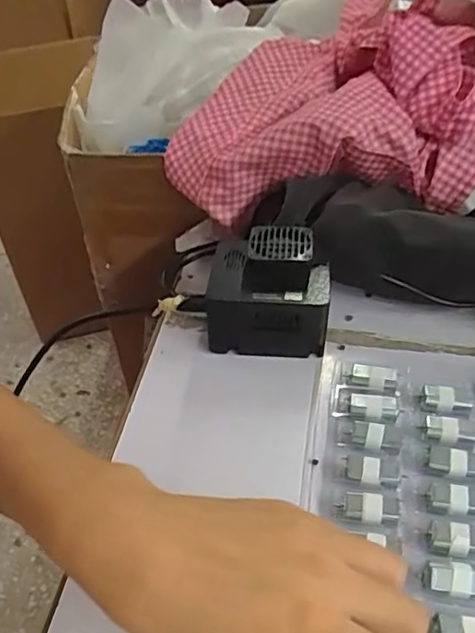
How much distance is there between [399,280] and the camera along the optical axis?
1.314ft

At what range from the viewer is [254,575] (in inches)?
6.89

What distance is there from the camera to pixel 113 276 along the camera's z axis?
0.570 meters

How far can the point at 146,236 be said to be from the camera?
0.534m

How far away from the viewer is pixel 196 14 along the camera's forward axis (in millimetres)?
723

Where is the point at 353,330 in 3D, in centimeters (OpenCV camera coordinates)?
(8.0, 1.2, 40.6)

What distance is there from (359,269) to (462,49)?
17.7 cm

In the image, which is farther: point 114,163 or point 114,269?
point 114,269

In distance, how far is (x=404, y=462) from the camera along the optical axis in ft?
1.013

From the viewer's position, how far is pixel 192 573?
0.174 metres

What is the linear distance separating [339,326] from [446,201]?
0.431 feet

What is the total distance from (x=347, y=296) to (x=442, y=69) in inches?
6.46

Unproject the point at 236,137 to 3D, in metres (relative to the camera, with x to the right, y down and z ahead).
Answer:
(-0.002, -0.130, 0.463)

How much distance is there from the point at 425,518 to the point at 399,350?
0.443 ft

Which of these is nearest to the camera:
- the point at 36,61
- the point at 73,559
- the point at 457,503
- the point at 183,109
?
the point at 73,559

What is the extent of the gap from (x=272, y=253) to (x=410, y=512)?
7.25 inches

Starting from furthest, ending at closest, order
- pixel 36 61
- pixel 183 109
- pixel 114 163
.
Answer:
pixel 36 61, pixel 183 109, pixel 114 163

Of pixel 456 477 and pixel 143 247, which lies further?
pixel 143 247

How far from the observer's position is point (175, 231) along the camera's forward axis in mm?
521

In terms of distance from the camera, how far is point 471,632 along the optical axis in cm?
23.0

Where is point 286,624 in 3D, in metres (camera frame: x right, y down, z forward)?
(0.016, 0.097, 0.168)

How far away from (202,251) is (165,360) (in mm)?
116

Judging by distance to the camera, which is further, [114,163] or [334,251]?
[114,163]
